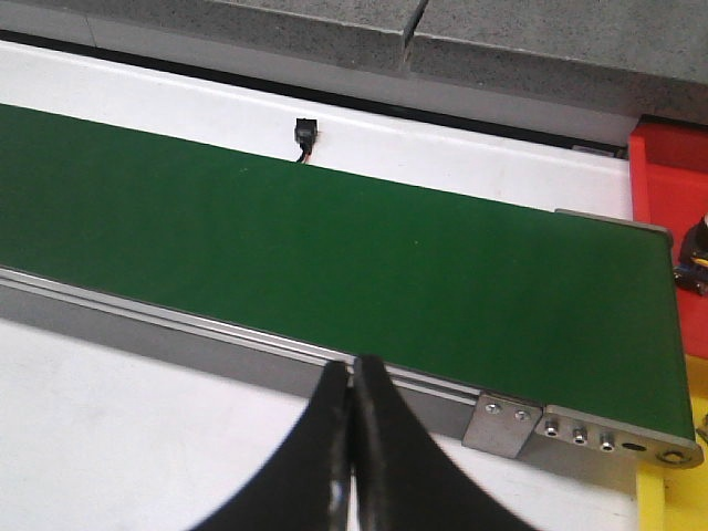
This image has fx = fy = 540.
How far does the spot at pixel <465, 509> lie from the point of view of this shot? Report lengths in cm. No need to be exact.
6
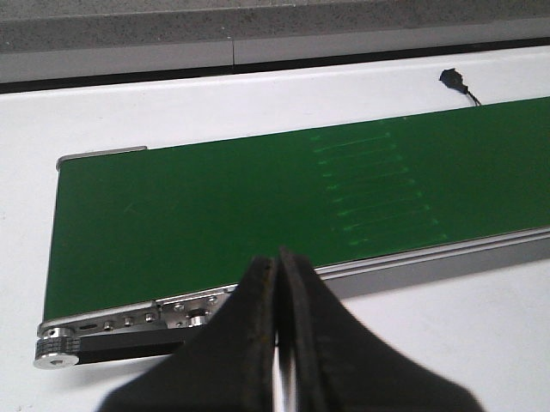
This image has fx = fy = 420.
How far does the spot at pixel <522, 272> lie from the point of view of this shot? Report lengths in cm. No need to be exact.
41
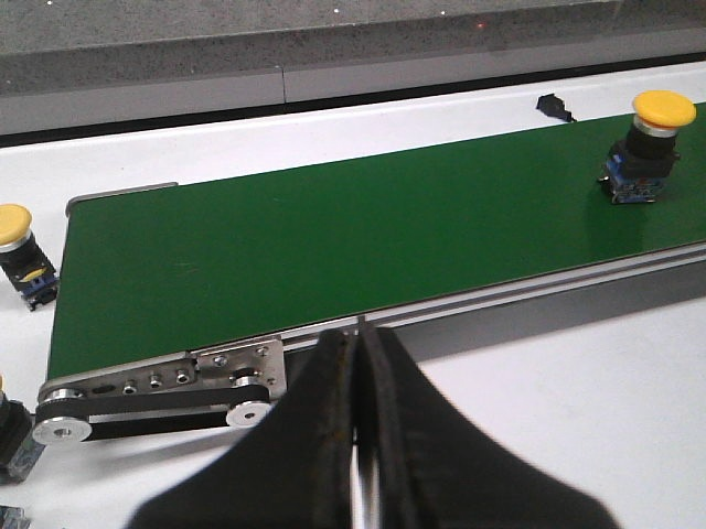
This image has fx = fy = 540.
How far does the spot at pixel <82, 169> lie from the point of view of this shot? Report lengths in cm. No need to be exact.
52
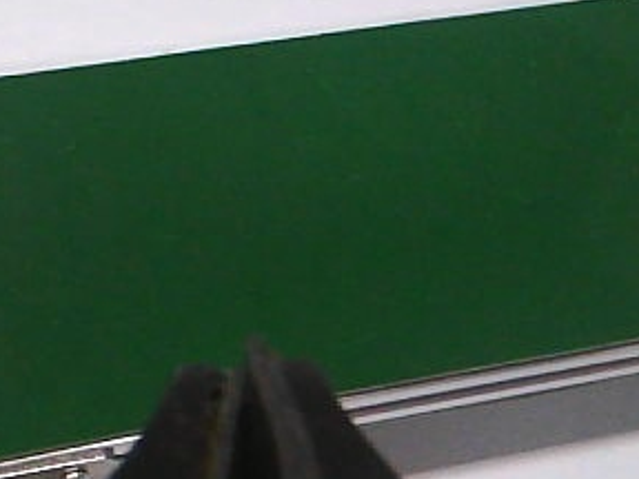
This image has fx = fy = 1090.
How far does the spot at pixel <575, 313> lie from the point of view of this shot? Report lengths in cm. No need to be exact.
35
